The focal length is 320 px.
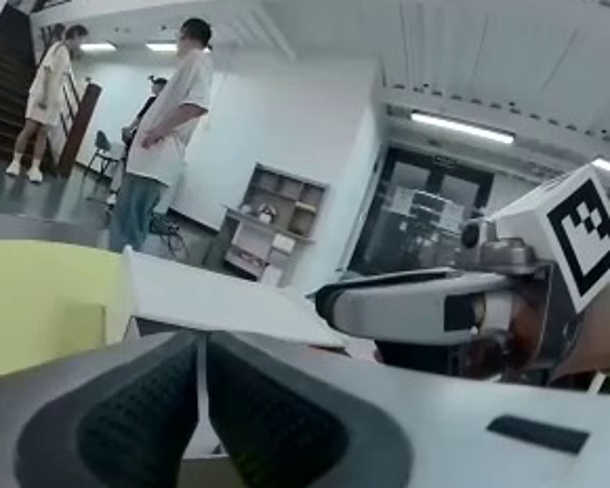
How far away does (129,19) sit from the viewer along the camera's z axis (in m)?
3.010

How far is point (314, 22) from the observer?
2.866 m

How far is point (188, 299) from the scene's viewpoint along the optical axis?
0.286 m

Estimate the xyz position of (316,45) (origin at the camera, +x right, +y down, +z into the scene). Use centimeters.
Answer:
(25.7, -228.1, 334.9)

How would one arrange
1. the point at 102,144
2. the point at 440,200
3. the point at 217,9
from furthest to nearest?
the point at 440,200 > the point at 102,144 > the point at 217,9

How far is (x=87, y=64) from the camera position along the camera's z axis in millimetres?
3890

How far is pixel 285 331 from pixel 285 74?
12.625ft

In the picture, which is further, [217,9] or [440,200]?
[440,200]

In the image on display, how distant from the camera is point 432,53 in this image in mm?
2926

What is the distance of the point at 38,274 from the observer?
1.006 ft

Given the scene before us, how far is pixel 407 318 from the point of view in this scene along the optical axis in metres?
0.183

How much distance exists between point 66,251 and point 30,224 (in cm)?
157.6

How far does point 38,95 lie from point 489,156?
595.1 centimetres

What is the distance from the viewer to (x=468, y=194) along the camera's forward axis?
538.8 cm

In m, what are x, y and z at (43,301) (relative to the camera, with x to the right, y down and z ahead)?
(-0.270, 0.076, 0.267)

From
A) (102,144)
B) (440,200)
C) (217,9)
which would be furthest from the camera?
(440,200)

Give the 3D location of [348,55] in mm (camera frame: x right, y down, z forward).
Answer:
(608, -2114, 3372)

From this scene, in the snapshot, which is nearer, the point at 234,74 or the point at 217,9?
the point at 217,9

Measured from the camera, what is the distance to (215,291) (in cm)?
34.1

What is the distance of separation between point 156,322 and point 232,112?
392.3cm

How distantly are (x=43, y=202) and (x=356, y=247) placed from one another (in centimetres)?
495.4

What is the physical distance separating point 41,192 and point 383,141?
499.5 centimetres
